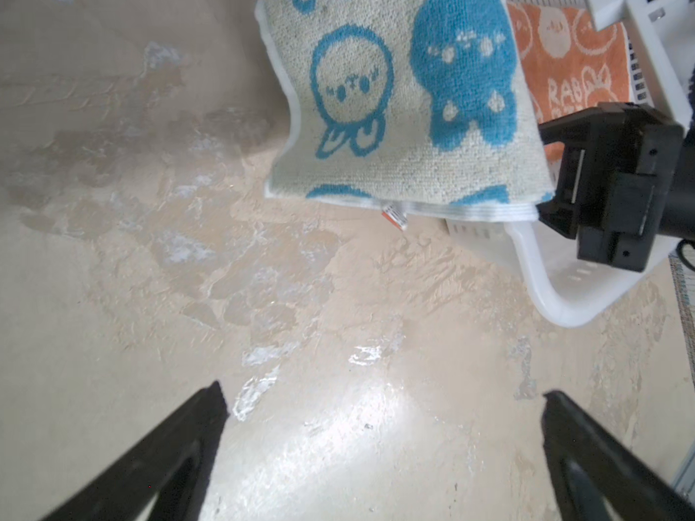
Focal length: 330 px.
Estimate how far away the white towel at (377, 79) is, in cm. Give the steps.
Physical size: about 11.3 cm
Endpoints: (281, 85), (522, 72)
Size in the image = sqrt((522 - 281)^2 + (85 - 72)^2) = 241 px
Depth = focal length * physical size / size in the image = 330 * 11.3 / 241 = 15.5 cm
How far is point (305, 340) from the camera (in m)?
0.216
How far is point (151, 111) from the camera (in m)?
0.182
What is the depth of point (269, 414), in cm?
20.3
